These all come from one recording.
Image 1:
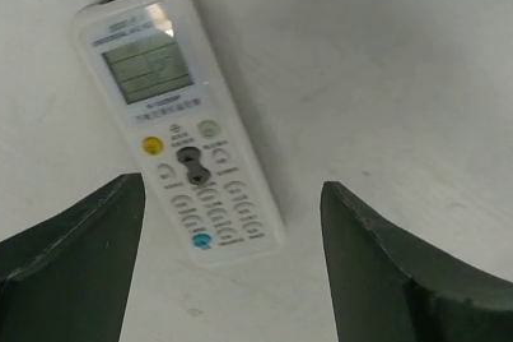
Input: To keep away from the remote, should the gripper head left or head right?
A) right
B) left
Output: A)
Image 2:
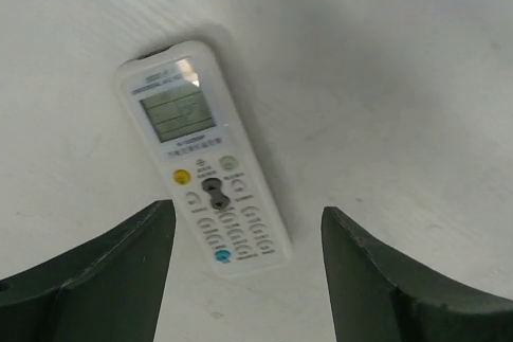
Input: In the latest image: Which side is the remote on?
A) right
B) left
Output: B)
